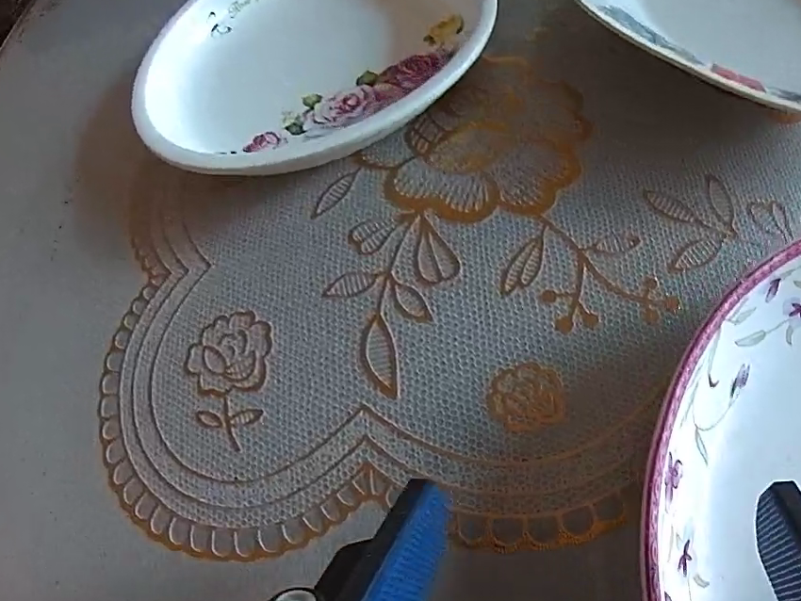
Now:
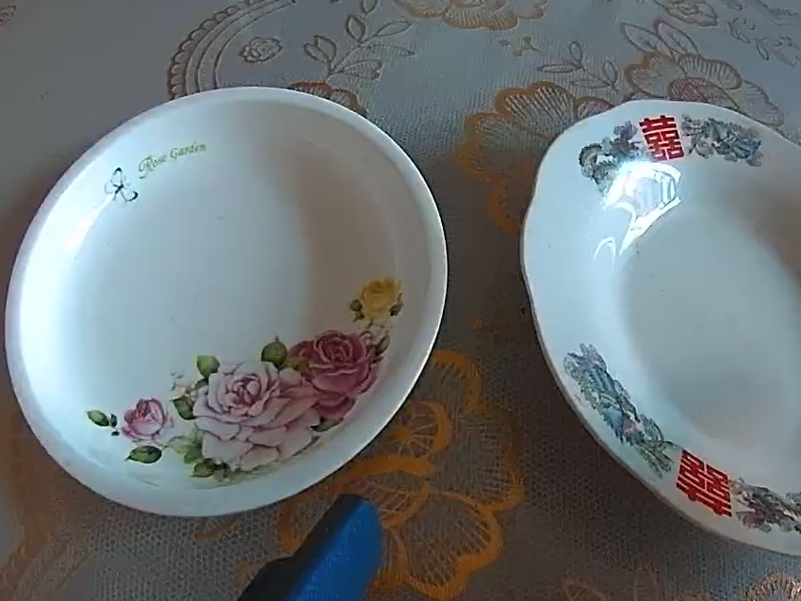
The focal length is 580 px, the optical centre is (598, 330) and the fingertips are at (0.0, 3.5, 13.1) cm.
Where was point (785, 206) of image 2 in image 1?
out of view
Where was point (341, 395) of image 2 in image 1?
[424, 80]
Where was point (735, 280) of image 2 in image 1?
out of view
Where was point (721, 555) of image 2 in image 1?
[782, 172]
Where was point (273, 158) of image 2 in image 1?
out of view
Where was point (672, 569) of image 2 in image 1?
[740, 181]
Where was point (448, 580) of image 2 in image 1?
[538, 198]
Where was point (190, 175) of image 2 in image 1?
[272, 5]
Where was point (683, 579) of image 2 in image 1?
[753, 189]
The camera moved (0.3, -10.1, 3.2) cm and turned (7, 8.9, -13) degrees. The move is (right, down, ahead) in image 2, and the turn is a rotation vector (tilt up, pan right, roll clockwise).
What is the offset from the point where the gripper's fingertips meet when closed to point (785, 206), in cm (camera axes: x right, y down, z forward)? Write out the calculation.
Same point in image 1: out of view, so can't triangulate
Depth by eye ≈ 26.0 cm
Right of the camera ≈ 8.8 cm
Down from the camera ≈ -5.9 cm
Offset = (right, down, depth) - fingertips = (8.8, -5.9, 26.0) - (0.0, 3.5, 13.1) = (8.8, -9.4, 12.9) cm
Between the fingers? no
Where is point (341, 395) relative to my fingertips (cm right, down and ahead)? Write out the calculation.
Same point in image 1: (424, 80)
Lens distortion: too large to triangulate
Depth by eye ≈ 15.9 cm
Right of the camera ≈ -7.6 cm
Down from the camera ≈ 1.9 cm
Offset = (right, down, depth) - fingertips = (-7.6, 1.9, 15.9) - (0.0, 3.5, 13.1) = (-7.6, -1.6, 2.8) cm
Between the fingers? no
